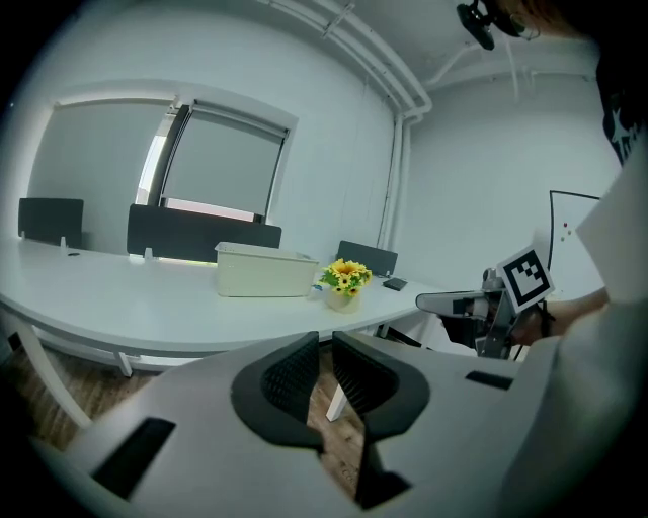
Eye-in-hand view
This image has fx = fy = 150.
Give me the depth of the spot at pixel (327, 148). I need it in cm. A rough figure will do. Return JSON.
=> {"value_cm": 97}
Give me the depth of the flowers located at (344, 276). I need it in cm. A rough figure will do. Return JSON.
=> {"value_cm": 45}
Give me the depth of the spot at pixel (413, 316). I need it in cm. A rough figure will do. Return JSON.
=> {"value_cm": 152}
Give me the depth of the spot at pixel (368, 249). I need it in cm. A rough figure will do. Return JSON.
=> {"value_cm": 121}
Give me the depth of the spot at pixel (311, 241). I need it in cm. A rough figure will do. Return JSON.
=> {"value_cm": 106}
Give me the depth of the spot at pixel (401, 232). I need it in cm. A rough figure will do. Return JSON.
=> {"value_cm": 154}
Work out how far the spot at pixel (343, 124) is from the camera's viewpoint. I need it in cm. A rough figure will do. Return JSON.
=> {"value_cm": 100}
